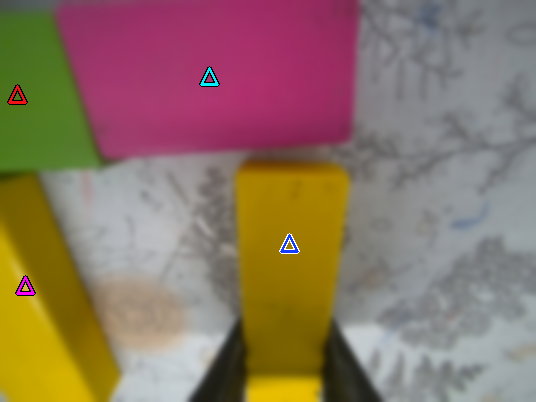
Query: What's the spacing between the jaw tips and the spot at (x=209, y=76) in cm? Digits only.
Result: 9.0
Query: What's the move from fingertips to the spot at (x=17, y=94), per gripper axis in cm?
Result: 5.7 to the left, then 8.5 up, then 1.1 back
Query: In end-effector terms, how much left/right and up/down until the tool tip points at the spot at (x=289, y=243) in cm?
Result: 0.1 to the right, then 4.9 up
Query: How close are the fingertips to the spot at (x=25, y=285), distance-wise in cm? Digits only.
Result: 8.7
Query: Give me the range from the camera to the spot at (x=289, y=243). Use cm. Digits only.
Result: 6.5
